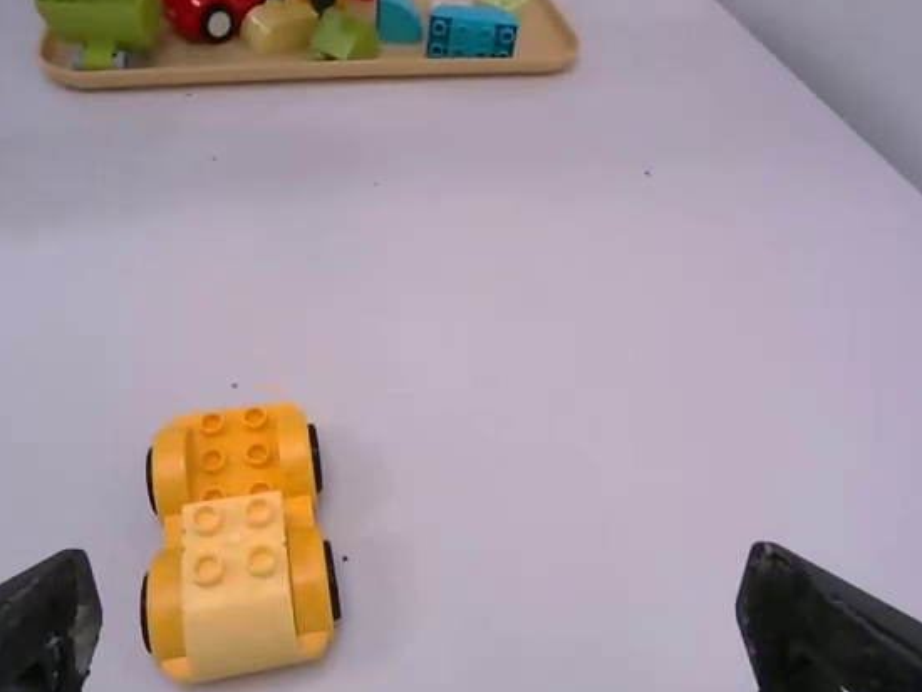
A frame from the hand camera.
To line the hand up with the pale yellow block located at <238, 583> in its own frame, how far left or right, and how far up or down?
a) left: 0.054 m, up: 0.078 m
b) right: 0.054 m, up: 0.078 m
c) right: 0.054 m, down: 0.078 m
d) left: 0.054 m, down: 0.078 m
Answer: d
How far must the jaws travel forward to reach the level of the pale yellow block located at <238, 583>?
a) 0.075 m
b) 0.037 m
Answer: a
